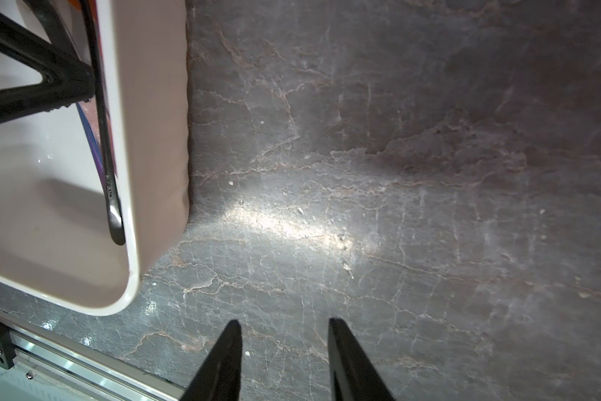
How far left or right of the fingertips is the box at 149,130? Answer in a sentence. With respect to the gripper tips, the lateral displacement of the box at 149,130 is 6.6 centimetres to the left.
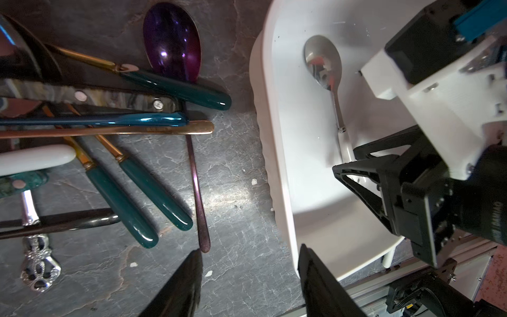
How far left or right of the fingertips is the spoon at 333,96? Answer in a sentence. With respect to the gripper tips, the lateral displacement of the spoon at 333,96 is 9.0 centimetres to the right.
